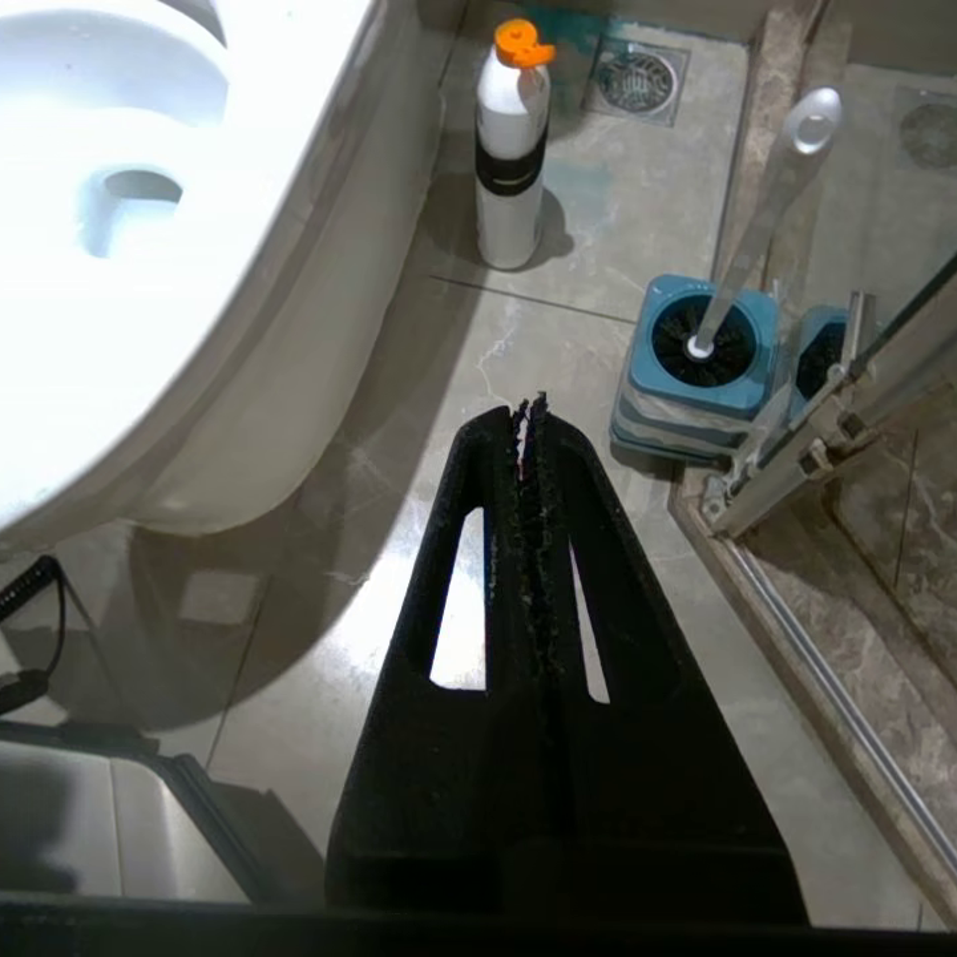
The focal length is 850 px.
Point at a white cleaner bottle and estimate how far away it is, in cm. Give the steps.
Pixel: (515, 88)
Opposite edges: (476, 141), (545, 146)
Size in pixels = sqrt((545 - 476)**2 + (146 - 141)**2) = 69 px
Physical size ~ 5.6 cm
Distance from the camera = focal length * physical size / size in pixels = 850 * 5.6 / 69 = 69.0 cm
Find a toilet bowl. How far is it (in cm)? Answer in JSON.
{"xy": [7, 241], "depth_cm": 61.8}
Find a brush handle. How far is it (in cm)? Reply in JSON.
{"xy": [804, 130], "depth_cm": 39.0}
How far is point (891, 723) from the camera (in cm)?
66.7
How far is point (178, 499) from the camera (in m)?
0.69
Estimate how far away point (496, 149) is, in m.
0.68
